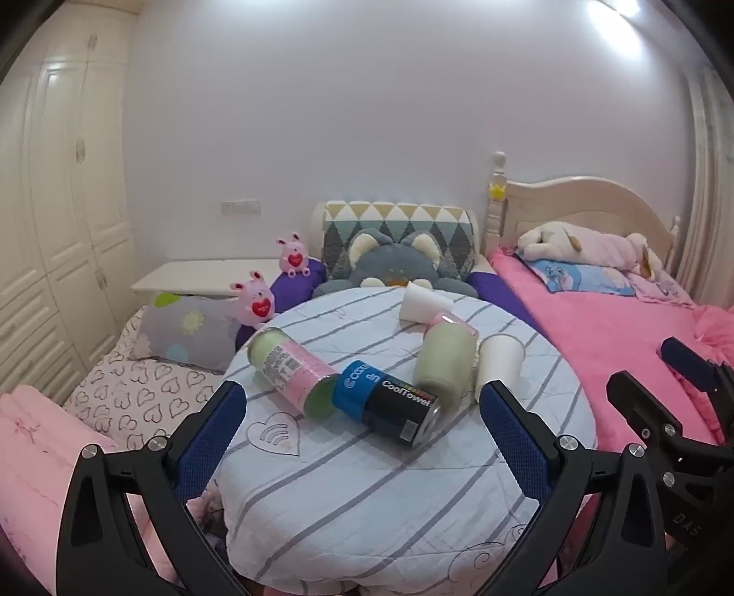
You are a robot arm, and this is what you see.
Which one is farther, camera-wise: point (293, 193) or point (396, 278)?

point (293, 193)

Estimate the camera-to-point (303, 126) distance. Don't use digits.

one hundred thirteen centimetres

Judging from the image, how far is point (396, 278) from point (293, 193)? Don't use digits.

sixty-nine centimetres

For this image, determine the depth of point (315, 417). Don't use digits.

thirty-one centimetres

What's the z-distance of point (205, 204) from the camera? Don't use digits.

one hundred thirty-five centimetres

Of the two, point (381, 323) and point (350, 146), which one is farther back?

point (350, 146)

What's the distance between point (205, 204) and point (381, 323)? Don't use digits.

one hundred thirty-seven centimetres

